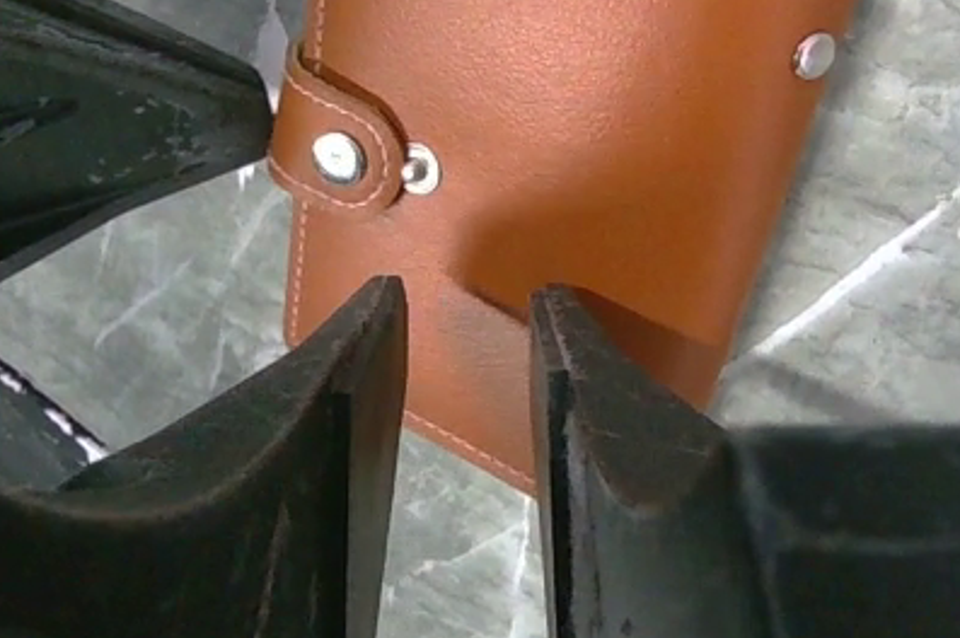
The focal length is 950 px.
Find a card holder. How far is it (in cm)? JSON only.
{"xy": [564, 56], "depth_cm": 13.5}
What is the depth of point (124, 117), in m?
0.15
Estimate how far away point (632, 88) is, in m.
0.13
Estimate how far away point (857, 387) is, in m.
0.15
